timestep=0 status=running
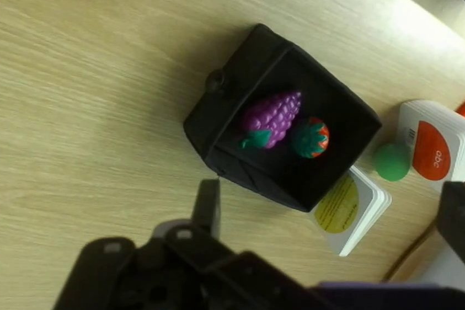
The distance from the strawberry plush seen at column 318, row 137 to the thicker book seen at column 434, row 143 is 16 centimetres.
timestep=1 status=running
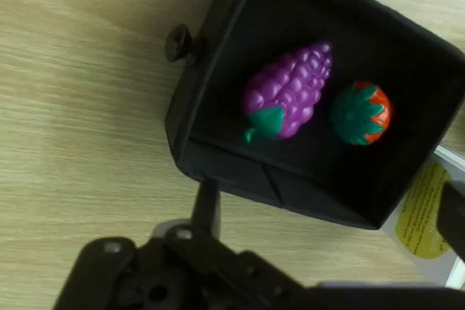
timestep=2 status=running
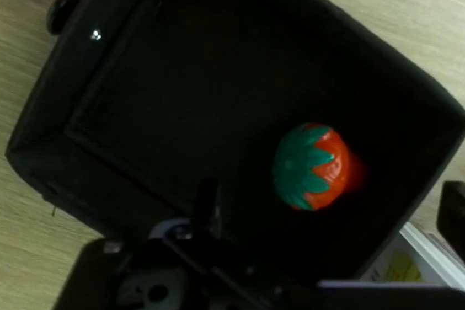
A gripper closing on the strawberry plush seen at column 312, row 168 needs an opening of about 5 centimetres.
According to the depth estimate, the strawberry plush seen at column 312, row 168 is 20 centimetres from the camera.
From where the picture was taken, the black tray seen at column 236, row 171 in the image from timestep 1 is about 28 centimetres away.
